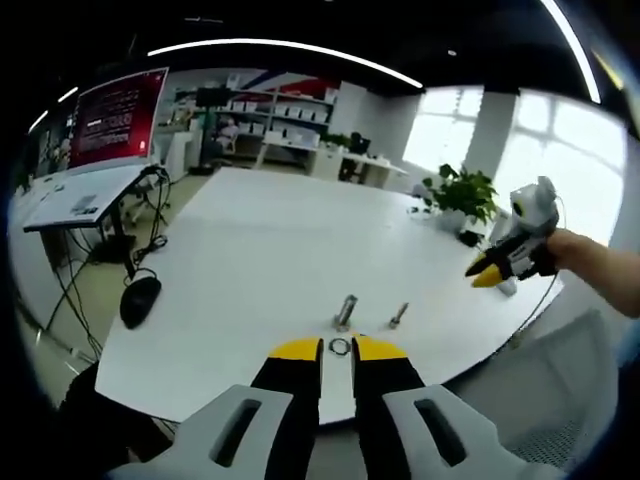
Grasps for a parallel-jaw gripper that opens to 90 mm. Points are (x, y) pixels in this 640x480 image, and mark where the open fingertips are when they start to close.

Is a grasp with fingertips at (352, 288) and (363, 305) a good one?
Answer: No

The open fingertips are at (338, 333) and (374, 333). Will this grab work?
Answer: No

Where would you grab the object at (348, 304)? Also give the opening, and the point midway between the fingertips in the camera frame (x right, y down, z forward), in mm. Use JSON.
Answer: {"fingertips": [[335, 308], [358, 313]], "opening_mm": 39, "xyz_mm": [22, 109, 334]}

